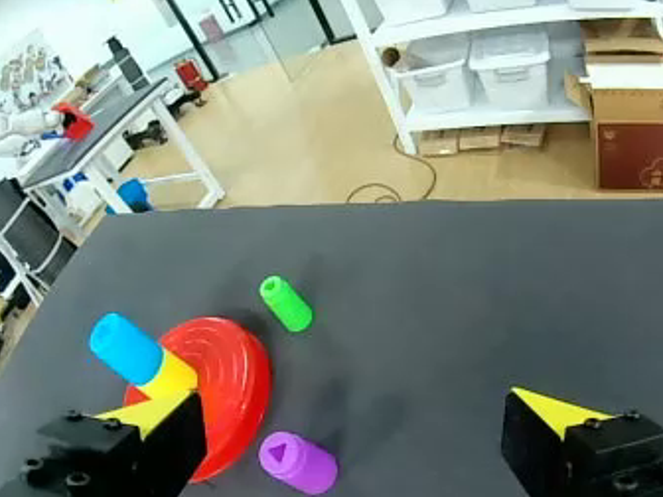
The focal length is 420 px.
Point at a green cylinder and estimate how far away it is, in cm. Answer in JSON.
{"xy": [287, 300], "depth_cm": 35.6}
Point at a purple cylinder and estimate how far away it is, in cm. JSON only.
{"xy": [294, 464], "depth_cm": 23.8}
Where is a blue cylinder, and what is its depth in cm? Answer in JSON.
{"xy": [125, 346], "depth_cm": 29.6}
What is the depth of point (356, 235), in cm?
44.0
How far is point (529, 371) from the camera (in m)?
0.276
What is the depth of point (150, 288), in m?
0.522
